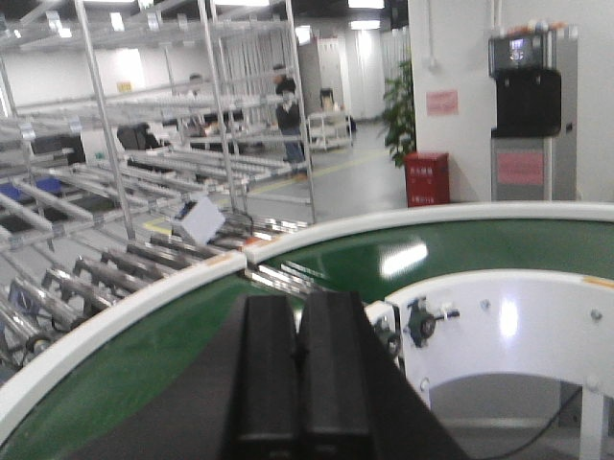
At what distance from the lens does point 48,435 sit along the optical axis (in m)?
0.764

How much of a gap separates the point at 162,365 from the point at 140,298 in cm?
24.7

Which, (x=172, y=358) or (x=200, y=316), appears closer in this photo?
(x=172, y=358)

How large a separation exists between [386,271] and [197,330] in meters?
0.472

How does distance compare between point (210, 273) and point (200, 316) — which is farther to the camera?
point (210, 273)

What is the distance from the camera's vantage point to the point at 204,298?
112.7 centimetres

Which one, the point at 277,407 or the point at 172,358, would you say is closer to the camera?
the point at 277,407

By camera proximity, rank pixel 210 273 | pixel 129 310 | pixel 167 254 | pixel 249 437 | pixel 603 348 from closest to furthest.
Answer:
pixel 249 437 → pixel 603 348 → pixel 129 310 → pixel 210 273 → pixel 167 254

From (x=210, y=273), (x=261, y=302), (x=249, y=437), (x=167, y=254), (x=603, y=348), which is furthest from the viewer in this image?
(x=167, y=254)

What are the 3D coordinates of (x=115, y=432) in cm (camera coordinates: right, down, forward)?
(-2.7, 3.3, 7.1)

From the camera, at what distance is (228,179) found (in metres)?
2.120

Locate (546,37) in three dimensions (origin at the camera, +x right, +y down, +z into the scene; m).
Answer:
(1.379, -0.964, 2.617)

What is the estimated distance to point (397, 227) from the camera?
145.9 centimetres

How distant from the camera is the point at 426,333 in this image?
3.082 feet

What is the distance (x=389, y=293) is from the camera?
105.7 cm

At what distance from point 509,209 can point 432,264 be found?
0.421 metres

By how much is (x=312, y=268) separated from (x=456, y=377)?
0.424 metres

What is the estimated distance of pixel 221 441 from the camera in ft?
0.225

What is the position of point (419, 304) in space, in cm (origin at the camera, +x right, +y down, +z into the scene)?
(24.6, 18.4, 94.5)

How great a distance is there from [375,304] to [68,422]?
1.874 ft

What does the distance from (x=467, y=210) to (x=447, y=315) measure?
1.912 feet

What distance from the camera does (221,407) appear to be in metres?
0.077

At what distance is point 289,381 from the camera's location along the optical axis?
89mm
